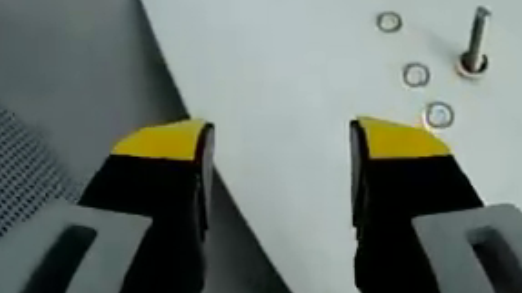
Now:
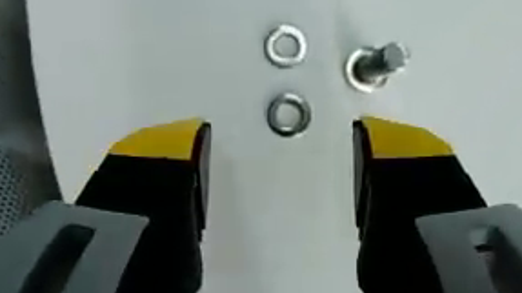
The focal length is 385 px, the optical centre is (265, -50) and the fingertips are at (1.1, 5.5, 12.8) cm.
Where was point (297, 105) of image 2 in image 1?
[444, 105]
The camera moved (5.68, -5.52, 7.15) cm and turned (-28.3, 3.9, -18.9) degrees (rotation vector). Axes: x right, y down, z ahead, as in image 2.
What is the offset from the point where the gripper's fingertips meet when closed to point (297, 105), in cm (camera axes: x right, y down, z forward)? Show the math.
Match in image 1: (444, 105)
Lens distortion: too large to triangulate
Depth by eye ≈ 15.9 cm
Right of the camera ≈ 1.4 cm
Down from the camera ≈ 6.8 cm
Offset = (right, down, depth) - fingertips = (1.4, 6.8, 15.9) - (1.1, 5.5, 12.8) = (0.3, 1.3, 3.1) cm
If I closed now, would that point be between the fingertips? no
